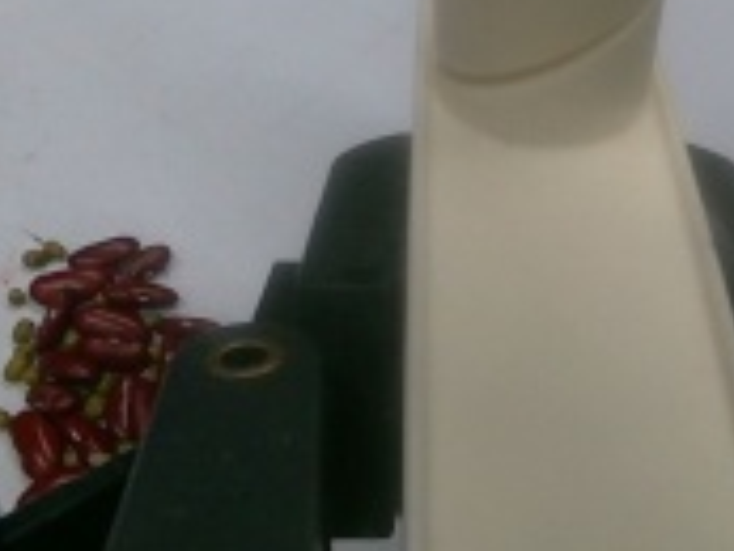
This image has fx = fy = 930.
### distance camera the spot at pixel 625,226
86 mm

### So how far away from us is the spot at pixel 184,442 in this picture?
66 mm

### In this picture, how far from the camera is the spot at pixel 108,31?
293 mm

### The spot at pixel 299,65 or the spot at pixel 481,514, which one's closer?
the spot at pixel 481,514

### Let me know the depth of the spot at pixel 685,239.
84 mm

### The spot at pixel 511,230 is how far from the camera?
87 mm

